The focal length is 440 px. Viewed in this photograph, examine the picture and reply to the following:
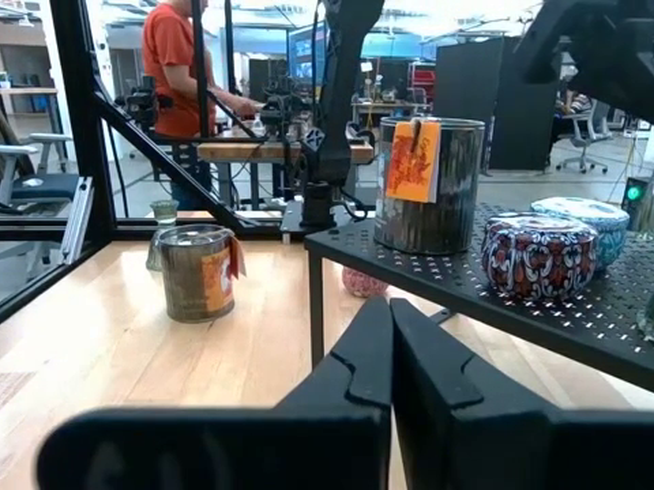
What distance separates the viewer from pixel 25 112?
160.11 inches

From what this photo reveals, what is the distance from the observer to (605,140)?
4.64 meters

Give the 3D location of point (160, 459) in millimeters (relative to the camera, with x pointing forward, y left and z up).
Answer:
(35, 13, -17)

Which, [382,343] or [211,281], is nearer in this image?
[382,343]

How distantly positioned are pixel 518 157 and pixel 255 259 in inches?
181.07

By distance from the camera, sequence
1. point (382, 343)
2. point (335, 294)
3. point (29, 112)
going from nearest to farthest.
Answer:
1. point (382, 343)
2. point (335, 294)
3. point (29, 112)

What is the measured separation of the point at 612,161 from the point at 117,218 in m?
5.25

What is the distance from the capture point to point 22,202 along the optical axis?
2.16 m

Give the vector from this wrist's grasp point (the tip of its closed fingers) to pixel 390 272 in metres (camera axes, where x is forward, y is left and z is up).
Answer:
(0.187, -0.026, 0.000)

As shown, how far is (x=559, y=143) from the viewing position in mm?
4969

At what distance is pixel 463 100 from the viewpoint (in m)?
4.35

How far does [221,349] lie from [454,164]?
29.3 cm

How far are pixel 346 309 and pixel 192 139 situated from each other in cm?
170.4

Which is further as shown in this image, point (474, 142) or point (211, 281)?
point (211, 281)

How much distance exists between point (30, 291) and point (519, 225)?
0.58 m

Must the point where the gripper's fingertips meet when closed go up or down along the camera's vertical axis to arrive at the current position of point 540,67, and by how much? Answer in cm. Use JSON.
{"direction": "up", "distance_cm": 14.6}

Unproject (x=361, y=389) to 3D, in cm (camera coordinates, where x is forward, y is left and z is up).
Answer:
(6.2, -0.5, -2.1)

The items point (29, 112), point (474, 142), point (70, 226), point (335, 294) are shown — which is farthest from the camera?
point (29, 112)

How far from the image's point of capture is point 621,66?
0.957 ft

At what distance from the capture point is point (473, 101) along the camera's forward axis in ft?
14.20

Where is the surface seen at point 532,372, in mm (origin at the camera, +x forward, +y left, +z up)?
(415, -198, -123)

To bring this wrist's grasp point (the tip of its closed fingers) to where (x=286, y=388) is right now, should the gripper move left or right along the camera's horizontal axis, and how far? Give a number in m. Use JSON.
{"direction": "left", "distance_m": 0.051}

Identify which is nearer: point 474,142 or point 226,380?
point 474,142

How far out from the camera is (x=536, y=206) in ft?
1.01

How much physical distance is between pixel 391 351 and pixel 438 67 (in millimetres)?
4758

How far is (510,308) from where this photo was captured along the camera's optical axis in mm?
238

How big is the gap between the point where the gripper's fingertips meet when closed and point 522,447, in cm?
6.8
